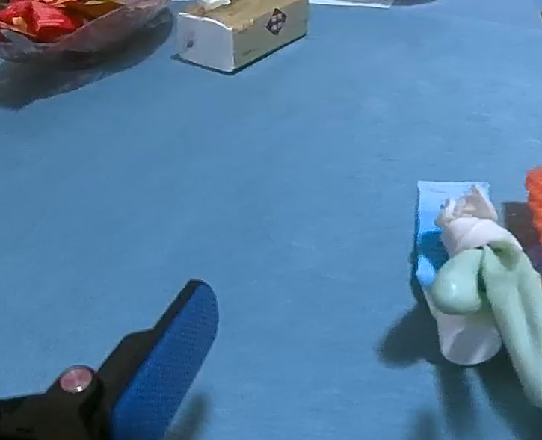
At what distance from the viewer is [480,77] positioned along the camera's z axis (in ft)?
1.270

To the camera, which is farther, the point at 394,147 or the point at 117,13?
the point at 117,13

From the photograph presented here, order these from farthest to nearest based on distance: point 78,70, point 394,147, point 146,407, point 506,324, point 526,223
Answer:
point 78,70, point 394,147, point 526,223, point 506,324, point 146,407

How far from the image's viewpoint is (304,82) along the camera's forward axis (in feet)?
1.341

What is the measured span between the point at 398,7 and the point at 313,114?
0.984 ft

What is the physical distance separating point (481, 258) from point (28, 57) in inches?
18.21

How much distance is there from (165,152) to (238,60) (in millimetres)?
134

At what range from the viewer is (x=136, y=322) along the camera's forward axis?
0.786 feet

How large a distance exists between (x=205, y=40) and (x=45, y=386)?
1.123ft

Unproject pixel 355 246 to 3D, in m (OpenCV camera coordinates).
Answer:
(0.048, 0.015, 0.259)

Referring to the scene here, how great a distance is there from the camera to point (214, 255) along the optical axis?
0.269m

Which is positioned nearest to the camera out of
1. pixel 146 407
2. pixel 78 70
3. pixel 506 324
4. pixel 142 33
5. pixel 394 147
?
pixel 146 407

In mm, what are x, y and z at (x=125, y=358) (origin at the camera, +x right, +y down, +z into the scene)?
(-31, 28, 88)

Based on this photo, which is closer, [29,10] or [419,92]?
[419,92]

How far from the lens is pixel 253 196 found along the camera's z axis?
0.992 ft

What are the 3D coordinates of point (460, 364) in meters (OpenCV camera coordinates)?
(0.084, 0.070, 0.195)

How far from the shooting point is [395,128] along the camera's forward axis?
0.341 metres

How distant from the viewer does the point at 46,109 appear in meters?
0.435

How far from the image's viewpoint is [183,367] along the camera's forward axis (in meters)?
0.102

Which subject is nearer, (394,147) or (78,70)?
(394,147)

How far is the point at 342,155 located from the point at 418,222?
84 millimetres

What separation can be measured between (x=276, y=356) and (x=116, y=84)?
355 millimetres

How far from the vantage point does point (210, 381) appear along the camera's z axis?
0.210m
